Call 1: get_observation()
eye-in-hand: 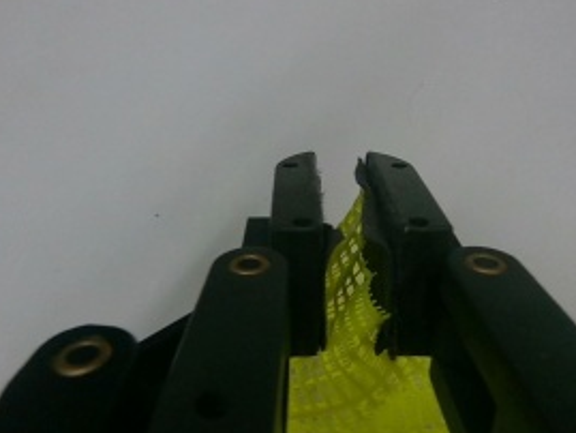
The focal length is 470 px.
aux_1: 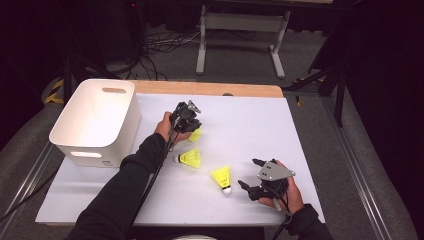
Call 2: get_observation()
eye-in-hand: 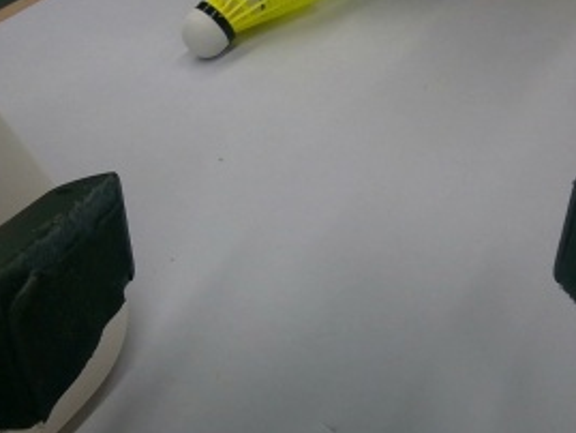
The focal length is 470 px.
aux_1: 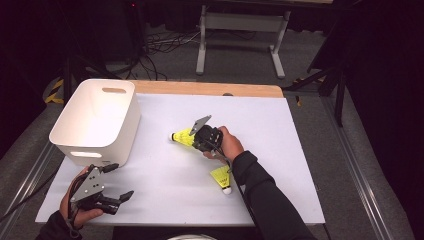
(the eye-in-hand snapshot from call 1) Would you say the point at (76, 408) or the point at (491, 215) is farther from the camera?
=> The point at (491, 215) sits farther back.
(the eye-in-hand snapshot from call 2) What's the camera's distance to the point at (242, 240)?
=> 17.5 cm, roughly.
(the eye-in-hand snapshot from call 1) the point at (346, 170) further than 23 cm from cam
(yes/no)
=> no
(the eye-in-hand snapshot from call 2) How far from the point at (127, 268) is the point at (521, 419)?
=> About 10.3 cm apart.
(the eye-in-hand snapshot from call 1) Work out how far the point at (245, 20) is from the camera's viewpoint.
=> About 18.0 cm.
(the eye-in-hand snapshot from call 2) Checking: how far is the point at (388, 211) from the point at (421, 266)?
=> It's about 2.7 cm.
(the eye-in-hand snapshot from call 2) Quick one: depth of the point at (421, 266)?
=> I'd estimate 15.2 cm.
